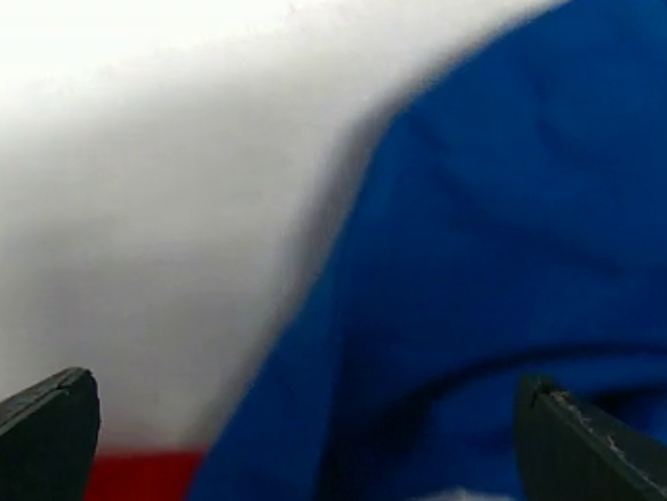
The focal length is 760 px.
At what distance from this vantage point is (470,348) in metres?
0.215

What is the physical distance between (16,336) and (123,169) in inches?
2.06

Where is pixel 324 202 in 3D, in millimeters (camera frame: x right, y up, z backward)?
(-2, 13, -204)

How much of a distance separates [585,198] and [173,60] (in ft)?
0.378

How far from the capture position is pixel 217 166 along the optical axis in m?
0.195

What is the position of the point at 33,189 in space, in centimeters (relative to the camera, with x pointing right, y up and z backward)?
(-7.4, 1.5, -18.5)

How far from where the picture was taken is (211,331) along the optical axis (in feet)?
0.677

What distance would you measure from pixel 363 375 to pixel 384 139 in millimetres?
66

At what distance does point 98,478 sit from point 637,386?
6.26 inches

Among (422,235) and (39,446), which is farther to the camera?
(422,235)

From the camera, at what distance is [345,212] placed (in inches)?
8.13

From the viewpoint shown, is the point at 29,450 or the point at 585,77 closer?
the point at 29,450

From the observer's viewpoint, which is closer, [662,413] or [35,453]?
[35,453]

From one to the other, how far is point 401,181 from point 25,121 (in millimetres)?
94

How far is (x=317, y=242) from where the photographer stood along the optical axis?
207mm

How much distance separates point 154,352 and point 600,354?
0.129 meters

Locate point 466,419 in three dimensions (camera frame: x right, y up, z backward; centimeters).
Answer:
(3.9, -4.9, -21.5)

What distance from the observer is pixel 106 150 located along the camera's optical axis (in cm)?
18.7

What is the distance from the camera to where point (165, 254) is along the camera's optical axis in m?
0.198

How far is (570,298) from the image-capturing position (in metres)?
0.216

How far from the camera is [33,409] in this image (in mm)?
118
